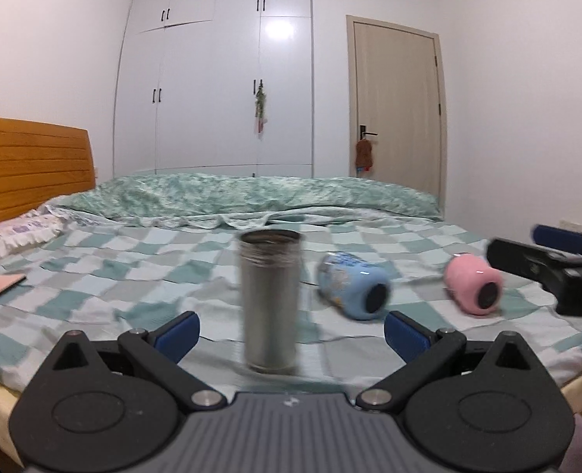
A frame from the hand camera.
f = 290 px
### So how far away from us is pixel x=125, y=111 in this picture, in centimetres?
About 202.2 cm.

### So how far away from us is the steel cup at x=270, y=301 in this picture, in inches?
About 10.1 in.

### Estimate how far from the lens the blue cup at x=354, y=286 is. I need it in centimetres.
About 38.2 cm.

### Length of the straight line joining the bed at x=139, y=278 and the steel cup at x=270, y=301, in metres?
About 0.407 m.

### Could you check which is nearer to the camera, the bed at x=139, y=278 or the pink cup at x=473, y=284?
The pink cup.

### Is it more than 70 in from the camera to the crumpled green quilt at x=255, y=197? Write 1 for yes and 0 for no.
0

